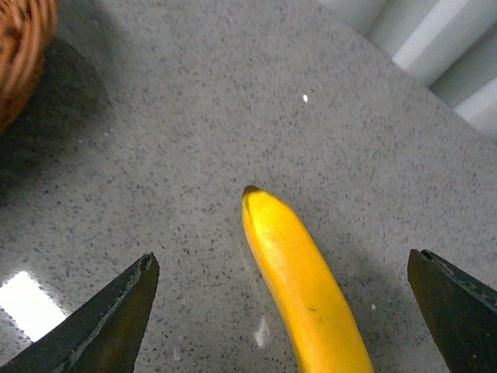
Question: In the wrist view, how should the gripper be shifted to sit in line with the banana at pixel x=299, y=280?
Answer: I'd say 17 mm to the right and 47 mm down.

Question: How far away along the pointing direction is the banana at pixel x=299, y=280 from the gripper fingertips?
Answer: 36 mm in the pointing direction.

